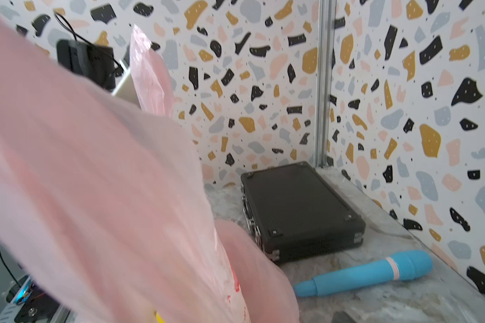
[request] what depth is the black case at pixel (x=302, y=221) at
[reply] 479 millimeters
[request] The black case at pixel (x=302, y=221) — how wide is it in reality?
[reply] 220 millimeters
